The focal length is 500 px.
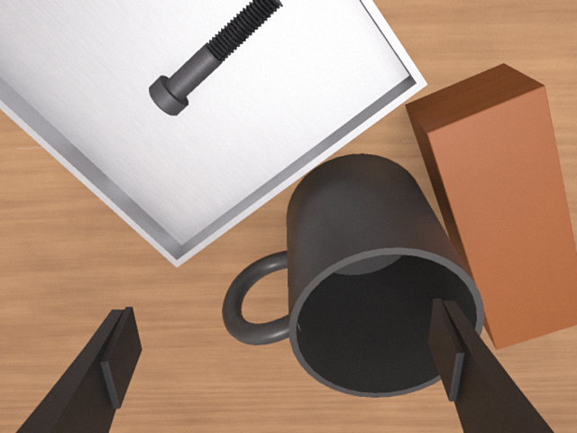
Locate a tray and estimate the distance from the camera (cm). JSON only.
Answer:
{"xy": [226, 122], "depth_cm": 25.8}

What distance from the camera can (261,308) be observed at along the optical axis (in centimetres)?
32.1

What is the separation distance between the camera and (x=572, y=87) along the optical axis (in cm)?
25.5

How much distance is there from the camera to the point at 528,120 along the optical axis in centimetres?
21.6

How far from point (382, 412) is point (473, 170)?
22.1 centimetres

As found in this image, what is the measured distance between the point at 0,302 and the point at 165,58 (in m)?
0.195

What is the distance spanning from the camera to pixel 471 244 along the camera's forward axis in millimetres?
247

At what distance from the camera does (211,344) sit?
33.5cm

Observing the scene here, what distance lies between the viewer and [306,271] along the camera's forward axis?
0.204 meters

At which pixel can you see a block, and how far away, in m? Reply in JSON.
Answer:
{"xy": [504, 200], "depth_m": 0.235}

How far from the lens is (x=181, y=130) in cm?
26.0

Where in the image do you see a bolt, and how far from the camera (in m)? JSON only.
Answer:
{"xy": [210, 57], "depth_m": 0.227}

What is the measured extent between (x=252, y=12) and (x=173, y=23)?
0.134 ft

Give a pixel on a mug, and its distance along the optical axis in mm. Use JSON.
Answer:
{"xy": [365, 298], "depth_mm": 284}

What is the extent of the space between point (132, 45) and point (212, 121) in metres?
0.052

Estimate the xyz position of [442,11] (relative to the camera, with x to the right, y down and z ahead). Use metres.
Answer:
(0.073, -0.097, 0.236)

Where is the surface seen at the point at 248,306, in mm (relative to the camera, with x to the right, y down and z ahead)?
(-26, 58, 320)

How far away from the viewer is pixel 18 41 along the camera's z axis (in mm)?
237
